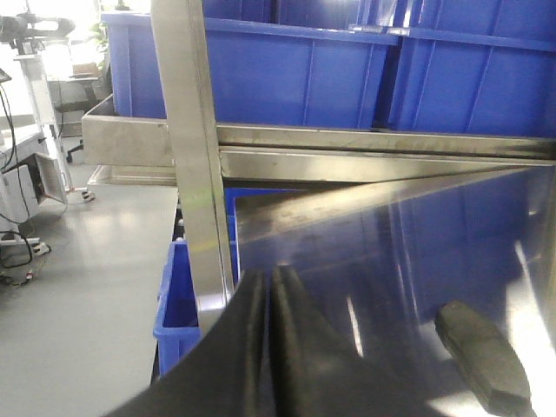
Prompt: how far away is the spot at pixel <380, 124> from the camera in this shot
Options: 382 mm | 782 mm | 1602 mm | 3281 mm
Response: 782 mm

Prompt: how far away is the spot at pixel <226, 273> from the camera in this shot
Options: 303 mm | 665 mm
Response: 665 mm

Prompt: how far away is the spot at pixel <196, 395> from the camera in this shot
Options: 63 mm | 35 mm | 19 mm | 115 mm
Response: 63 mm

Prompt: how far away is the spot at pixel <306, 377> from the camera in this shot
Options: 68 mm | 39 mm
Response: 68 mm

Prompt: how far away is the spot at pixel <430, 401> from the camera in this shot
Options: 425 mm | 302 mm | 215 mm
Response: 302 mm

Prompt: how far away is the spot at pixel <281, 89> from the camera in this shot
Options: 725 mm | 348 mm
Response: 725 mm

